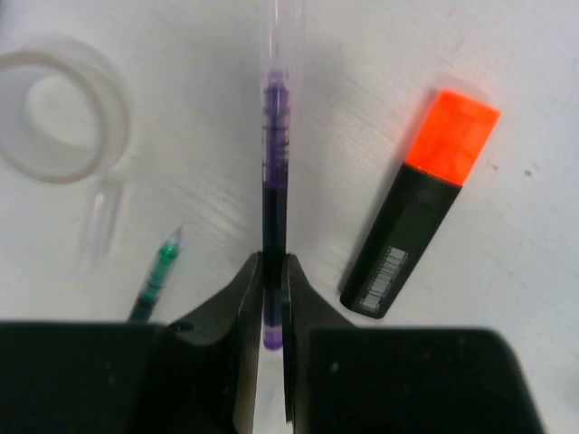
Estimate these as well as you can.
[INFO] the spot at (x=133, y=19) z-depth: 5.5 inches.
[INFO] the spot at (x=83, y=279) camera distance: 7.0 inches.
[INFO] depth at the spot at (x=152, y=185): 6.3 inches.
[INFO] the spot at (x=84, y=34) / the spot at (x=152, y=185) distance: 2.6 inches.
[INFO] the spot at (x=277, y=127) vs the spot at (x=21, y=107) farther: The spot at (x=21, y=107).
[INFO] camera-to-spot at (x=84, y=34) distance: 5.6 inches.
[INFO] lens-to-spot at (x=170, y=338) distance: 1.6 inches.
